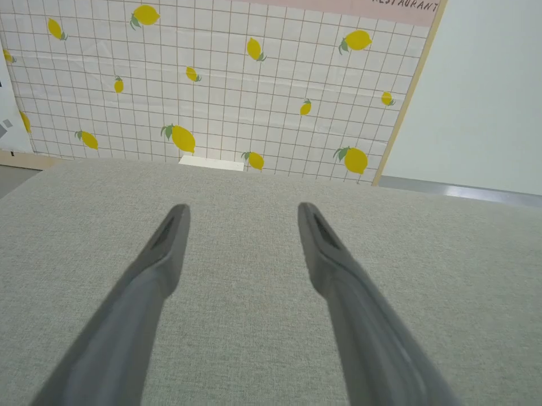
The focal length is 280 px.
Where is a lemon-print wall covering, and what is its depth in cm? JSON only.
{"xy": [262, 83], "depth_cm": 84.1}
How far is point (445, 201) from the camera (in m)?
0.43
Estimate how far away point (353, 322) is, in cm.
6.9
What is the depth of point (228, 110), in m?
0.89
